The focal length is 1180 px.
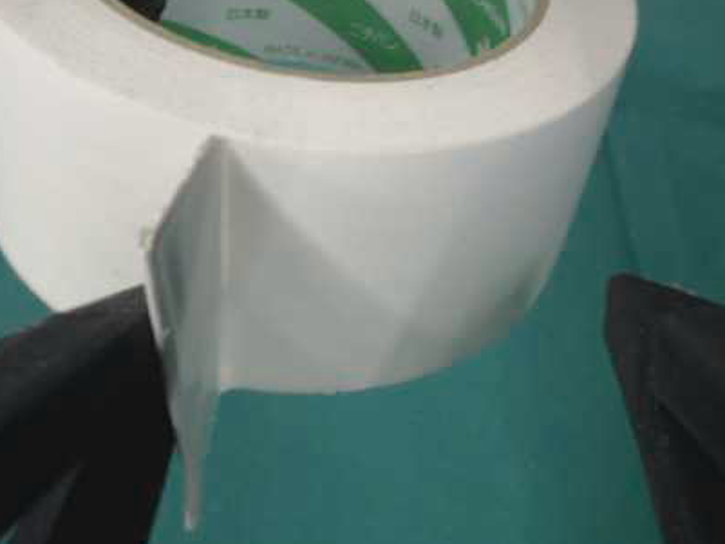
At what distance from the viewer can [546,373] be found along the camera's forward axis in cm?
37.2

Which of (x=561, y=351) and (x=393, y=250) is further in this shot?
(x=561, y=351)

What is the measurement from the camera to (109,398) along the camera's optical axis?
0.120 metres

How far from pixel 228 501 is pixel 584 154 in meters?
0.205

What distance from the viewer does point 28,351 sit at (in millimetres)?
118

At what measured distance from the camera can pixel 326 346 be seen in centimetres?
15.4

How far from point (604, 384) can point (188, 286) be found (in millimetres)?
263

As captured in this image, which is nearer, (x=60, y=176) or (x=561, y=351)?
(x=60, y=176)

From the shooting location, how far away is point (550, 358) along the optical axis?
0.376m

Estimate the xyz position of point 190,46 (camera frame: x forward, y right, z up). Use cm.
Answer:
(14.3, -2.1, 2.7)

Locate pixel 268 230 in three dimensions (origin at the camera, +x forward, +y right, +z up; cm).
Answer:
(14.0, -1.1, 0.5)

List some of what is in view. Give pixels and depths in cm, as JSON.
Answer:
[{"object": "duct tape", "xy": [299, 109], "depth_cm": 13.7}]

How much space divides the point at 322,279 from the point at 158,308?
0.106 feet

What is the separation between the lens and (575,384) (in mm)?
370

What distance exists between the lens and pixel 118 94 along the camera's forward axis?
0.135 m

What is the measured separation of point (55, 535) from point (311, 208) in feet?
0.150

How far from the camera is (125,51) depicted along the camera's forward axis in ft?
0.461

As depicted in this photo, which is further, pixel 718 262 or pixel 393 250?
pixel 718 262
